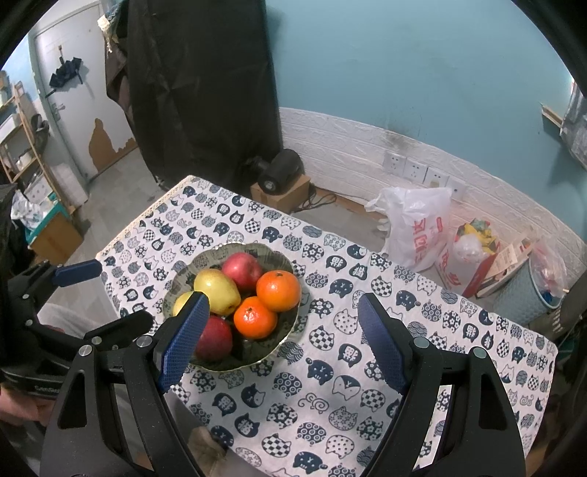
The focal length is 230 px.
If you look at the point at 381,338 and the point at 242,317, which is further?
the point at 242,317

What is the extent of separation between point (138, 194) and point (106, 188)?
0.596 metres

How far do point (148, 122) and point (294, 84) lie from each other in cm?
59.0

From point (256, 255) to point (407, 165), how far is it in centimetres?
65.2

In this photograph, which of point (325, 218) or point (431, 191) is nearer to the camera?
point (431, 191)

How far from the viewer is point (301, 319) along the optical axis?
13.66 inches

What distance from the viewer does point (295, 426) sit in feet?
0.766

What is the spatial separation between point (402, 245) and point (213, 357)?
0.677 m

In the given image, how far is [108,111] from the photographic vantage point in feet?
5.097

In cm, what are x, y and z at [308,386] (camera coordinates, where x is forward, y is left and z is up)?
(27.1, -3.5, -21.3)

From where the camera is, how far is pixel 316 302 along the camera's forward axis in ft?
1.184

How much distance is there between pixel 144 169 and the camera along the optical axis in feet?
5.388

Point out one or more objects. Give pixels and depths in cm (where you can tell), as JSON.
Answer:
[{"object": "peeling white door", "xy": [73, 110]}, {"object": "cat-print cotton tablecloth", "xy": [330, 330], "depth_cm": 31.9}, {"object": "white plastic shopping bag", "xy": [418, 228], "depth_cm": 66.0}]

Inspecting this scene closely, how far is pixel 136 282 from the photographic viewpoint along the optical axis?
43.3 centimetres

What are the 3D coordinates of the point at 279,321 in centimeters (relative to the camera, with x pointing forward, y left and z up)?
(34.0, 0.6, -13.2)

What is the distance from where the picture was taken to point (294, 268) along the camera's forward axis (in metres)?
0.424

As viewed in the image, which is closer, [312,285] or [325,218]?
[312,285]

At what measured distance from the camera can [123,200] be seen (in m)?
1.391
